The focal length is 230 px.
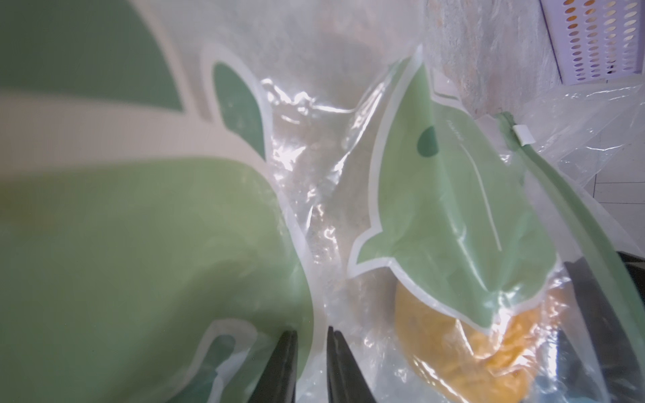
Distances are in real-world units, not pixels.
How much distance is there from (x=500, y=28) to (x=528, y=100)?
0.402 feet

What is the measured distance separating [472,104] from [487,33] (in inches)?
2.42

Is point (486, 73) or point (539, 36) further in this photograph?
point (539, 36)

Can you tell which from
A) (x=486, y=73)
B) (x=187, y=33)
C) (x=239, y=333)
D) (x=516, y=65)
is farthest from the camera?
(x=516, y=65)

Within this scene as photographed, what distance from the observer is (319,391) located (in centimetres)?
10.9

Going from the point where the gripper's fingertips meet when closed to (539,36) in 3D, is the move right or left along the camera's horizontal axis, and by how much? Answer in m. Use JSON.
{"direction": "right", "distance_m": 0.283}

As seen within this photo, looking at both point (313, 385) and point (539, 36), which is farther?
point (539, 36)

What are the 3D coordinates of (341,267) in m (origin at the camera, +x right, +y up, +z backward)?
(0.013, -0.026, -0.110)

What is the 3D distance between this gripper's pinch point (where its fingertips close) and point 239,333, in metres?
0.03

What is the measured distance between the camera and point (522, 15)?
241 millimetres

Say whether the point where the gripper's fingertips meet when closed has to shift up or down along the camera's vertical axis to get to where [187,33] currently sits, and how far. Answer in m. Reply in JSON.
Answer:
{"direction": "up", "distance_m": 0.099}

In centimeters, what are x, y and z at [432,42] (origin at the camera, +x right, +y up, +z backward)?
(7.6, 10.1, -14.4)

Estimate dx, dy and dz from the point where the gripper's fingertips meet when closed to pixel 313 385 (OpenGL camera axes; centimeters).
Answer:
(0.0, -2.8, -1.3)

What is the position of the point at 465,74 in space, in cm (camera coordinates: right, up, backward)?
(12.0, 10.0, -17.7)

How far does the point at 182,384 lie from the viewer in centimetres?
7.7

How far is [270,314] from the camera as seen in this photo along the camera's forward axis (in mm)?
91

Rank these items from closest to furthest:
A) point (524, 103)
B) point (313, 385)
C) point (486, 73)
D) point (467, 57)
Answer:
point (313, 385) → point (467, 57) → point (486, 73) → point (524, 103)

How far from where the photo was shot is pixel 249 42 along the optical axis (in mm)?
74

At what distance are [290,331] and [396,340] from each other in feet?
0.29

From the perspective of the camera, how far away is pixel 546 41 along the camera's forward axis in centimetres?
30.1

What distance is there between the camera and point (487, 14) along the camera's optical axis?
0.623ft

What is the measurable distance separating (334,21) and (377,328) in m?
0.15

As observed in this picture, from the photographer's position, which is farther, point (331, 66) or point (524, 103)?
point (524, 103)

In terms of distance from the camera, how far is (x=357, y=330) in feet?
0.41

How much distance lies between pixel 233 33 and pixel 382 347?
6.34 inches

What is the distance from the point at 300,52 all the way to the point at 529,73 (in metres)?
0.34

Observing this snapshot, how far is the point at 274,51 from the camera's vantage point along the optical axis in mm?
79
